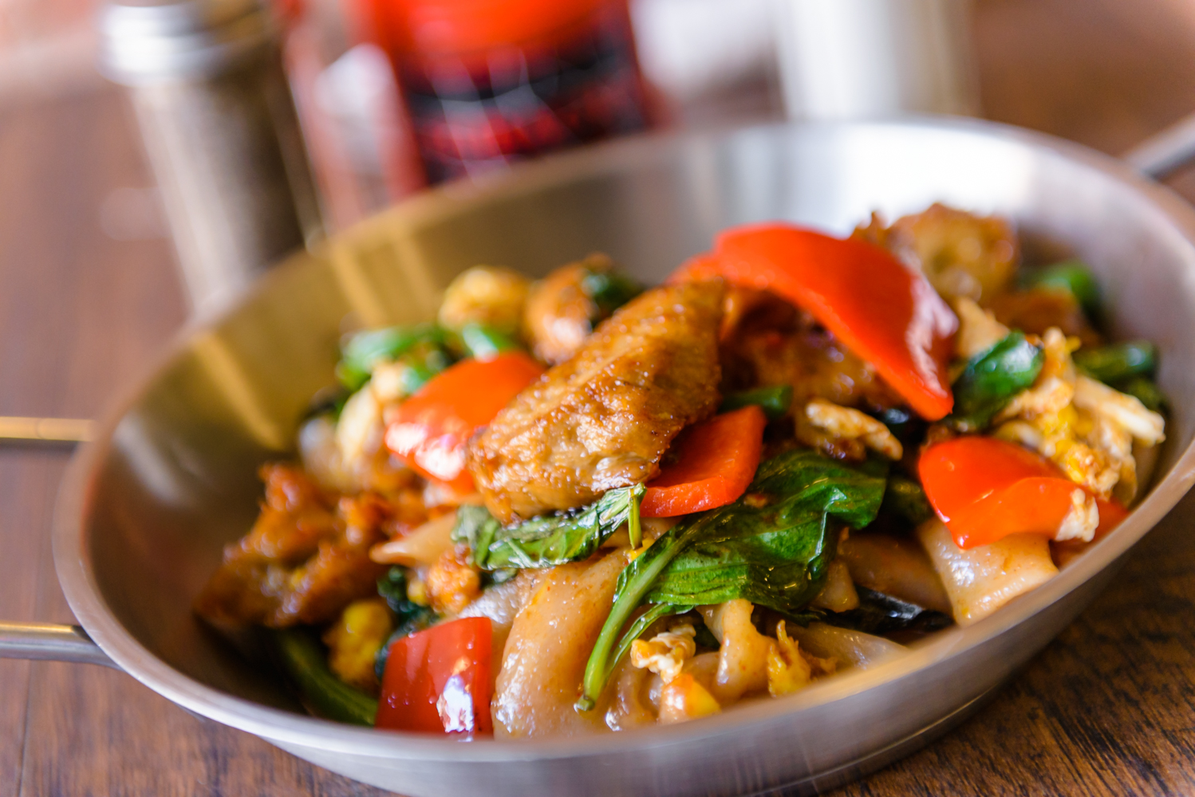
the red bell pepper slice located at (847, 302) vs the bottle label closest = The red bell pepper slice
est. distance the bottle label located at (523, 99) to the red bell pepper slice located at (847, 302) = 190 mm
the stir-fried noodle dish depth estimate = 259 mm
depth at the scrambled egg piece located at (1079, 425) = 279 mm
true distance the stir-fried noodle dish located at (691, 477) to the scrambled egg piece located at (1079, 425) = 79 mm
